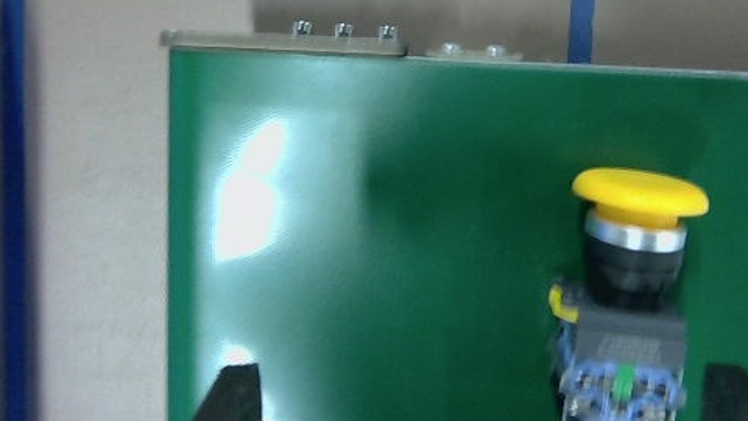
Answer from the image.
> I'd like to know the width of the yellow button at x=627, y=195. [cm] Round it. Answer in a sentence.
Measured across, the yellow button at x=627, y=195 comes to 2 cm.
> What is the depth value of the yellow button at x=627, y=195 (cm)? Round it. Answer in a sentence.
The camera sees the yellow button at x=627, y=195 at a depth of 23 cm.
